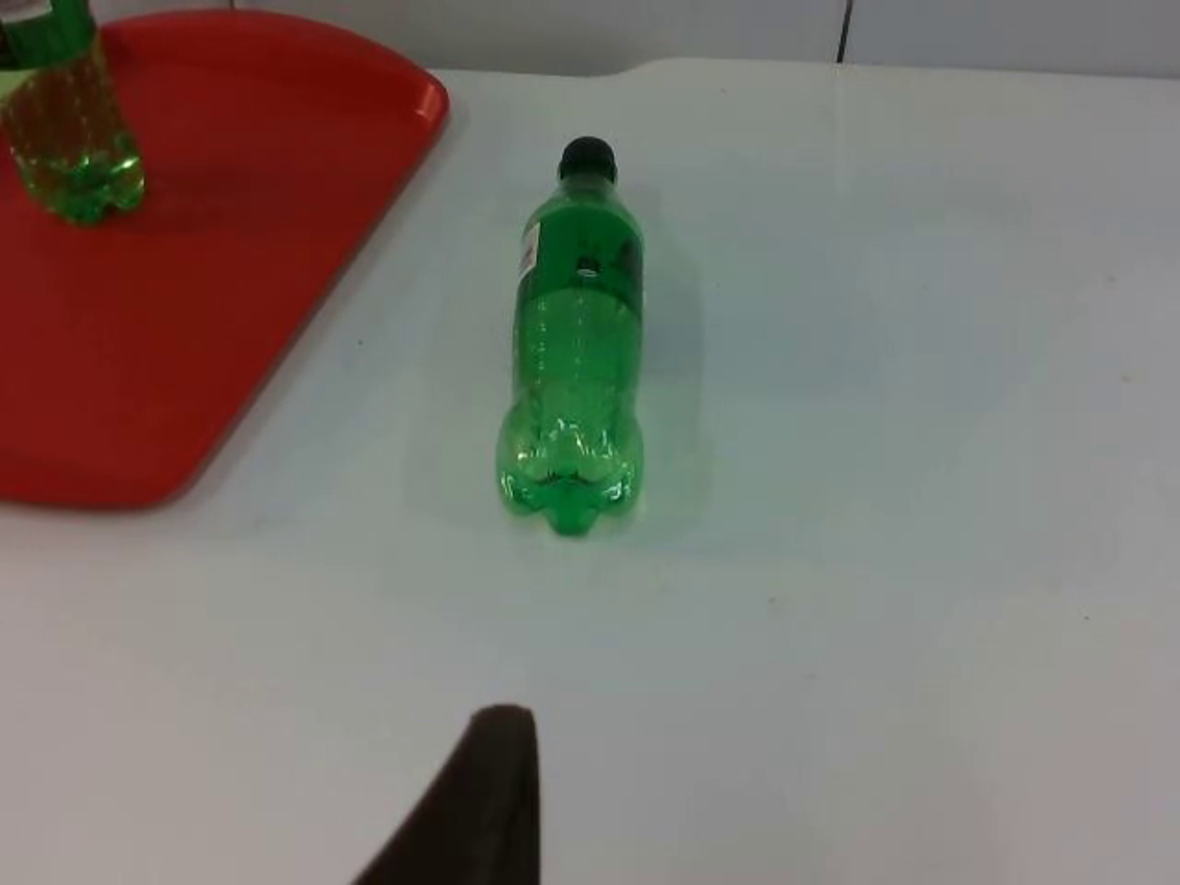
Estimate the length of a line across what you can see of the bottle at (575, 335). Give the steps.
Actual size ~ 5.6 cm
Edges: (515, 332), (640, 340)
Apparent size = sqrt((640 - 515)**2 + (340 - 332)**2) = 125 px
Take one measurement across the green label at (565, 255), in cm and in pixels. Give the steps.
Actual size ~ 5.5 cm
Edges: (524, 252), (641, 263)
Apparent size = sqrt((641 - 524)**2 + (263 - 252)**2) = 118 px
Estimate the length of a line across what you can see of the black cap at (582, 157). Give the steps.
Actual size ~ 2.7 cm
Edges: (564, 156), (615, 160)
Apparent size = sqrt((615 - 564)**2 + (160 - 156)**2) = 51 px
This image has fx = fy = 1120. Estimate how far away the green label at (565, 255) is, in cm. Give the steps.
Distance from the camera = focal length * actual size / apparent size = 1120 * 5.5 / 118 = 52.2 cm
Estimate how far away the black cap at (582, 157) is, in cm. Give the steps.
Distance from the camera = focal length * actual size / apparent size = 1120 * 2.7 / 51 = 59.3 cm
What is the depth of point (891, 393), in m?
0.54
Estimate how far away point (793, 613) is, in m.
0.46
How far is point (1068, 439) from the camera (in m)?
0.52
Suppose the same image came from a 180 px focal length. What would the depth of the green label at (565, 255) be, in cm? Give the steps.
Distance from the camera = focal length * actual size / apparent size = 180 * 5.5 / 118 = 8.4 cm
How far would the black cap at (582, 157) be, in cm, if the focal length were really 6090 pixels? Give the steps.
Distance from the camera = focal length * actual size / apparent size = 6090 * 2.7 / 51 = 322.4 cm
